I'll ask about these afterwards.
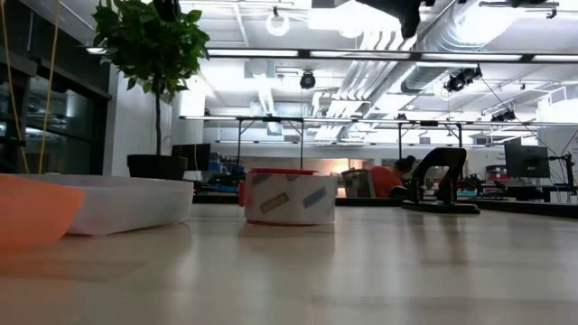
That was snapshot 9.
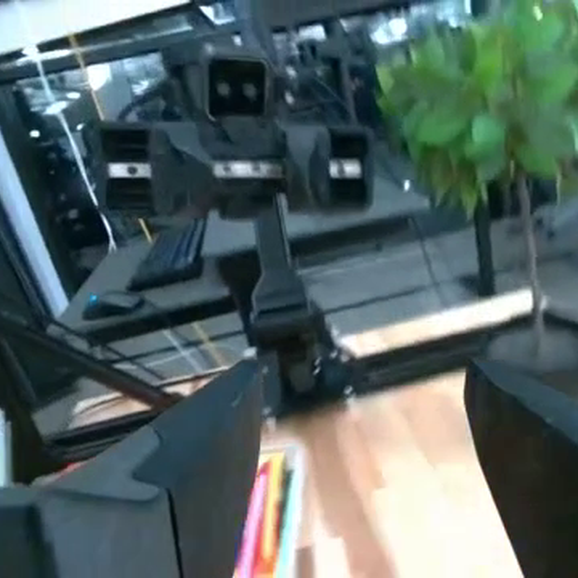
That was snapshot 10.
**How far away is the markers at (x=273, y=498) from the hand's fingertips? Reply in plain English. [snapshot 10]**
Distance from the claw tips to the markers at (x=273, y=498) is estimated at 43.8 centimeters.

